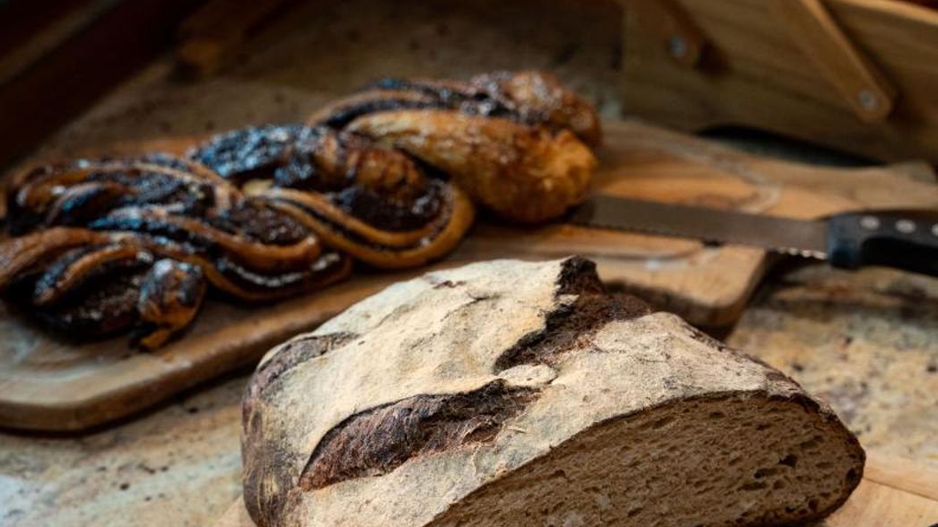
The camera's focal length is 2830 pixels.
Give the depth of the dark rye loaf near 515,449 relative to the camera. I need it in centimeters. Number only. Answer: 113
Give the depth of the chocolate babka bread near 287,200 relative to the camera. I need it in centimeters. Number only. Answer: 132
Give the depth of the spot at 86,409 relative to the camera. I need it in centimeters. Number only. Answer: 131
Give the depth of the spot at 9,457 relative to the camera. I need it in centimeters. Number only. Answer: 131
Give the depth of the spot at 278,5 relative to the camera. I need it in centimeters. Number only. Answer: 159
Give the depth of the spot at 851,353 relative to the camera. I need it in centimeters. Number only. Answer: 134
